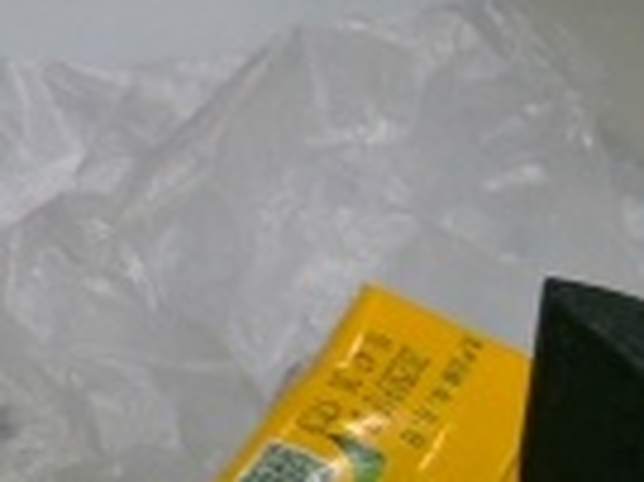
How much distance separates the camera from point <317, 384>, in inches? 5.1
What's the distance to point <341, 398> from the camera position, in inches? 5.1
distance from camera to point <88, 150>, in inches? 12.1
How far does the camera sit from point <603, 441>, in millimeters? 90
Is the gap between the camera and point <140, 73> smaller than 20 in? yes
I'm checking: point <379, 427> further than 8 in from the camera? no
